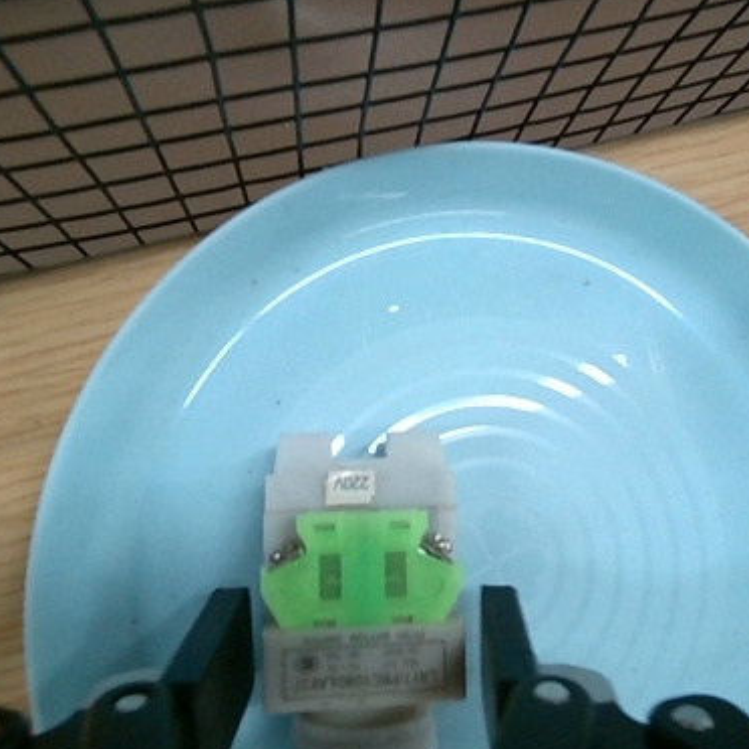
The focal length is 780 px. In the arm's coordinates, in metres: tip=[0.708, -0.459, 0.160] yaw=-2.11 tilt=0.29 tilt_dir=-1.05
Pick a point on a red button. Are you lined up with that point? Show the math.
Red button: pixel (363, 578)
Spot straight below the gripper: (365, 629)
Offset right in the picture ~ -0.002 m
Offset up in the picture ~ 0.014 m
Picture right, in the arm's axes = (cos(yaw), sin(yaw)) = (cos(-2.11), sin(-2.11)) = (-0.513, -0.858)
Picture up, in the arm's axes = (-sin(yaw), cos(yaw)) = (0.858, -0.513)
Move = offset right * picture right + offset up * picture up = -0.002 * (-0.513, -0.858) + 0.014 * (0.858, -0.513) = (0.013, -0.005) m
Target = tip + move = (0.708, -0.459) + (0.013, -0.005) = (0.721, -0.464) m
Distance to move = sqrt(0.013**2 + (-0.005)**2) = 0.014 m
Lined up (within 0.02 m)? 0.014 < 0.02, so yes
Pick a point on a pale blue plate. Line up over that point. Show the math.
Pale blue plate: pixel (669, 447)
Spot straight below the gripper: (365, 629)
Offset right in the picture ~ 0.072 m
Offset up in the picture ~ 0.037 m
Picture right, in the arm's axes = (cos(yaw), sin(yaw)) = (cos(-2.11), sin(-2.11)) = (-0.513, -0.858)
Picture up, in the arm's axes = (-sin(yaw), cos(yaw)) = (0.858, -0.513)
Move = offset right * picture right + offset up * picture up = 0.072 * (-0.513, -0.858) + 0.037 * (0.858, -0.513) = (-0.005, -0.081) m
Target = tip + move = (0.708, -0.459) + (-0.005, -0.081) = (0.703, -0.540) m
Distance to move = sqrt((-0.005)**2 + (-0.081)**2) = 0.081 m
Lined up before moving (within 0.02 m)? 0.081 >= 0.02, so no
